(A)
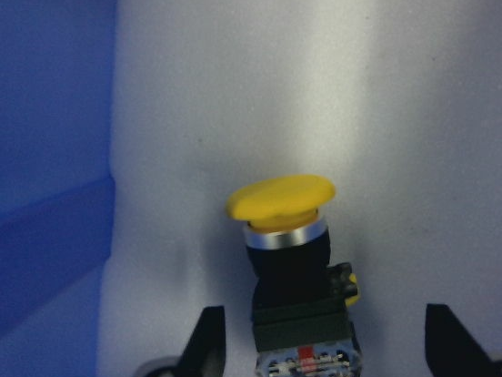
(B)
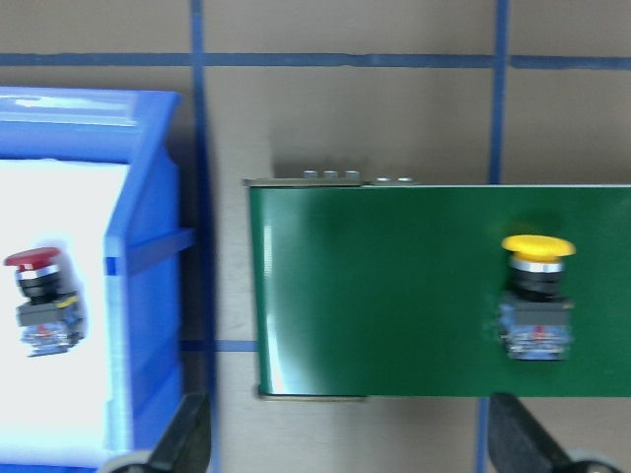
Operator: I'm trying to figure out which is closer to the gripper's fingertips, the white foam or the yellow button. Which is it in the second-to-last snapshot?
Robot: The yellow button.
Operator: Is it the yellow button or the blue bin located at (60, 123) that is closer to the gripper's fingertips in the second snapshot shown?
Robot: The yellow button.
